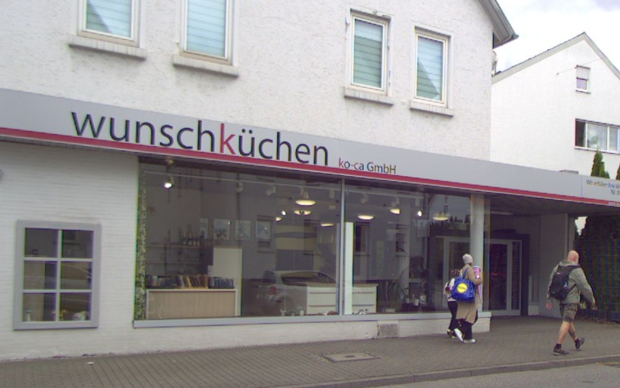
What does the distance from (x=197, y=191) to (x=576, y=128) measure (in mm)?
26937

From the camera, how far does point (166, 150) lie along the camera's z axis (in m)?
9.93

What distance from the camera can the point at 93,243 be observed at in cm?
988

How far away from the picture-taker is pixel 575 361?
9.39 m

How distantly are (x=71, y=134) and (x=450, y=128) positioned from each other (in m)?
7.07

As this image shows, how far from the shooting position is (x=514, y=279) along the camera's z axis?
17.3 meters

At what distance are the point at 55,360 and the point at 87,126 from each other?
317 centimetres

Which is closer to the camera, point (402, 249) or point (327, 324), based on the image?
point (327, 324)

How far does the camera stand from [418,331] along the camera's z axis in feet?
38.7

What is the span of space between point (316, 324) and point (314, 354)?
4.99 ft

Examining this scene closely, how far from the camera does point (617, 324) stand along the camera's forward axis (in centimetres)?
1334

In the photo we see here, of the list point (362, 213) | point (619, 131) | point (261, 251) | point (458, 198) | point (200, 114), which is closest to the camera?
point (200, 114)

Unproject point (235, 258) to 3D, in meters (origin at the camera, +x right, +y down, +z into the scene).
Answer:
(-1.53, 1.31, 13.35)

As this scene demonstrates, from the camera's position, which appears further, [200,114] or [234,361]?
[200,114]

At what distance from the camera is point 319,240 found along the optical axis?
64.5ft

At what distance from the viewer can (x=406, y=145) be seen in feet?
38.4

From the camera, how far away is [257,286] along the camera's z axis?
605 inches

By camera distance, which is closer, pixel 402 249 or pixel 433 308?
pixel 433 308

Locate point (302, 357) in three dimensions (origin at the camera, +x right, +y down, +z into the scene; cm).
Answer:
(-11, 237, 934)

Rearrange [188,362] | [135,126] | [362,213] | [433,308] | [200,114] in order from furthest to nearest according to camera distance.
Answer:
[362,213]
[433,308]
[200,114]
[135,126]
[188,362]

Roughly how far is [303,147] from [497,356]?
469 centimetres

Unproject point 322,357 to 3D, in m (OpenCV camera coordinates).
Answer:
(0.19, 2.38, 9.33)

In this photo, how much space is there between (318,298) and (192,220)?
3.39m
